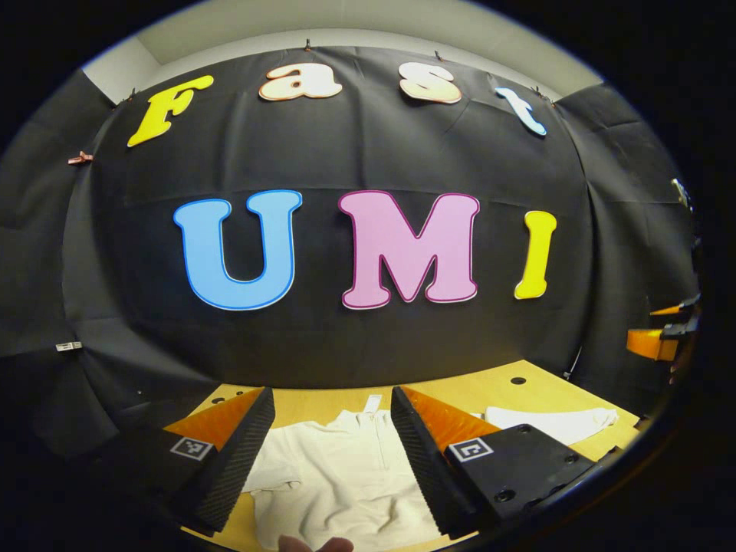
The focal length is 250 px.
The direct distance between the surface at (322, 468) and the surface at (278, 228) works out to 599 mm.
The depth of the surface at (265, 147) is 498 mm.
A straight line from the surface at (471, 184) to the surface at (311, 115) would be 476 mm long.
Measured from the camera, the surface at (369, 303) is 598 mm away.
